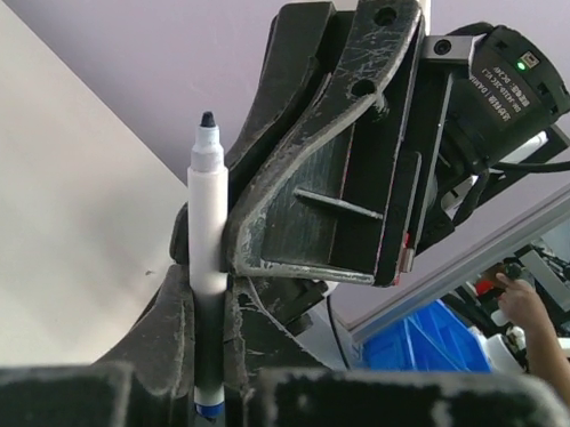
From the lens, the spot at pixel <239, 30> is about 29 in away.
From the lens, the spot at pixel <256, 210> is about 5 in away.
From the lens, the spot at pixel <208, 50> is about 29 in away.
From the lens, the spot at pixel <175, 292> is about 4 in away.
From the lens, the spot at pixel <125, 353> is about 3 in away.
